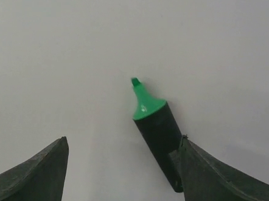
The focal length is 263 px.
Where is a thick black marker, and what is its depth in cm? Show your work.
Position in the image: (159, 135)
Edge pixels: (145, 141), (177, 125)
Size in pixels = sqrt((177 - 145)**2 + (141 - 125)**2) = 36 px
True size ~ 2.7 cm
Distance from the camera = focal length * true size / size in pixels = 263 * 2.7 / 36 = 19.7 cm
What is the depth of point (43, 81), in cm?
18.3
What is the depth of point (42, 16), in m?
0.173
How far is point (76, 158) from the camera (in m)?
0.200
